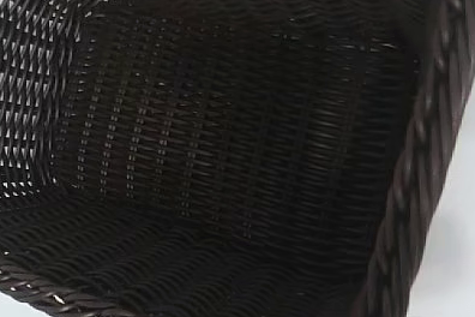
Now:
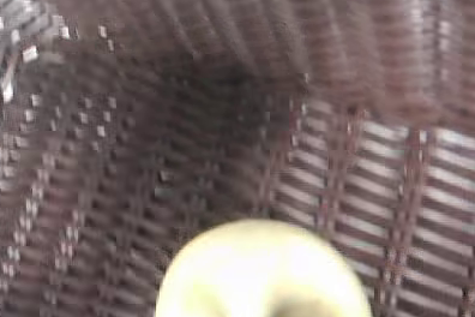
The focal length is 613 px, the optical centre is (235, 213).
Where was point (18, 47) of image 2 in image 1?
[81, 12]
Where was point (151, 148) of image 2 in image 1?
[154, 60]
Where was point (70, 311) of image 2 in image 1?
[118, 151]
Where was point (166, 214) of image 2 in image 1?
[163, 95]
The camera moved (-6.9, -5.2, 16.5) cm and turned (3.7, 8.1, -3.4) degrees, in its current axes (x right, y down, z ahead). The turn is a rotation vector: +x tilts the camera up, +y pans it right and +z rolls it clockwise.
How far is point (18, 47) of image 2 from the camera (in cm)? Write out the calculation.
Match in image 1: (81, 12)
Lens distortion: small
With the camera's turn undone = (81, 12) rotated by (-3.7, -8.1, 3.4) degrees = (1, 35)
Shift in x = 1 - 18 = -17 px
Pixels from centre = 1 - 235 = -234 px
Depth = (focal length * move right - pixels from centre * move ahead) / shift = (613 * (-6.9) - (-234) * 16.5) / (-17) = (-4229.7 - (-3861)) / (-17) = -368.7 / (-17) = 21.7 cm
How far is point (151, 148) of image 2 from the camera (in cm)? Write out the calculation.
Match in image 1: (154, 60)
Lens distortion: small
With the camera's turn undone = (154, 60) rotated by (-3.7, -8.1, 3.4) degrees = (74, 91)
Shift in x = 74 - 151 = -77 px
Pixels from centre = 74 - 235 = -161 px
Depth = (focal length * move right - pixels from centre * move ahead) / shift = (613 * (-6.9) - (-161) * 16.5) / (-77) = (-4229.7 - (-2656.5)) / (-77) = -1573.2 / (-77) = 20.4 cm
